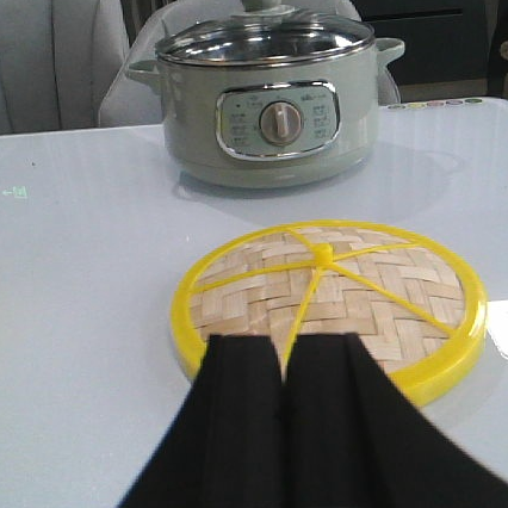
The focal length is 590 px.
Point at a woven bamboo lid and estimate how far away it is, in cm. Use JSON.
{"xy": [378, 282], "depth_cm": 39.9}
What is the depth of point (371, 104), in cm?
62.5
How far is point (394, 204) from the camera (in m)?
0.583
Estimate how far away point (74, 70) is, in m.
1.459
